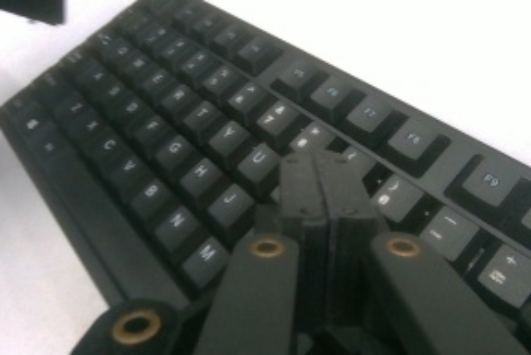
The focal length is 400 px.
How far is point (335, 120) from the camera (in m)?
0.158
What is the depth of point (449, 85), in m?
0.172
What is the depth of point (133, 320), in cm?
5.8
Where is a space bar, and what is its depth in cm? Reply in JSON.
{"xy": [140, 276], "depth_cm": 13.9}
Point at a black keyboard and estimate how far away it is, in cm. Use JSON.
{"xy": [155, 127], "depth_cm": 17.7}
